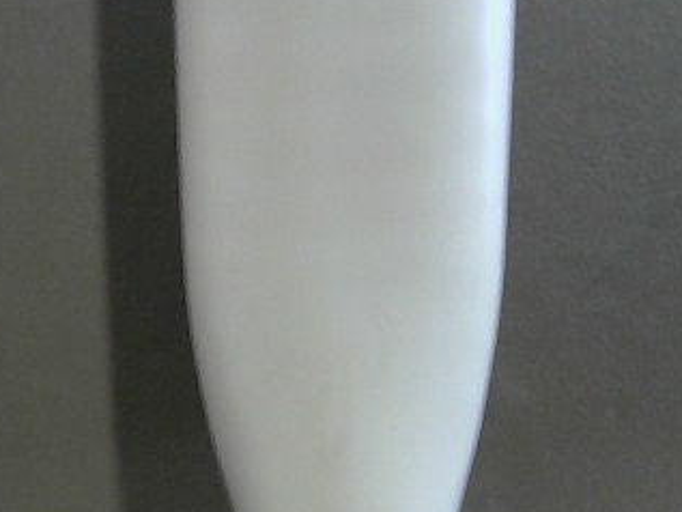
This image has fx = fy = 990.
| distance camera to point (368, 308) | 11.9 centimetres |
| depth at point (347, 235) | 11.8 centimetres |
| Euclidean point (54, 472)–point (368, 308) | 8.9 centimetres |
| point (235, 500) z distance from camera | 12.5 centimetres |
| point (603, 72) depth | 18.0 centimetres |
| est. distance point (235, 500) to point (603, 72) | 10.2 centimetres |
